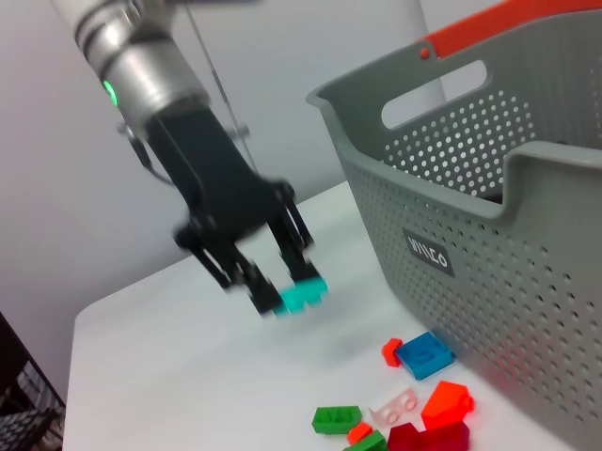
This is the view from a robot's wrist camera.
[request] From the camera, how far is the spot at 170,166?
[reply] 15.2 inches
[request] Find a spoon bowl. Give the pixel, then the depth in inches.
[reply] no spoon bowl in view
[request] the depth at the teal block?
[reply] 16.1 inches
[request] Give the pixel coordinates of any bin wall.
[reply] 489,272
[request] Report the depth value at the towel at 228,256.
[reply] can't see any towel
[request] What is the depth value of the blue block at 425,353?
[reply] 16.5 inches
